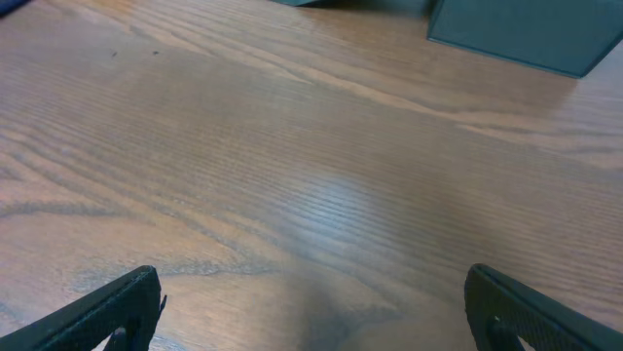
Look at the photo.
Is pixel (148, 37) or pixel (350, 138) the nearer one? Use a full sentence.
Comparing pixel (148, 37) and pixel (350, 138), the smaller distance from the camera belongs to pixel (350, 138).
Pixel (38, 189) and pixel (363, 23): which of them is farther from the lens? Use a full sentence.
In this photo, of pixel (38, 189) and pixel (363, 23), the more distant one is pixel (363, 23).
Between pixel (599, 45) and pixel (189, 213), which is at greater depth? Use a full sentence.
Given pixel (599, 45) and pixel (189, 213), the farther one from the lens is pixel (599, 45).
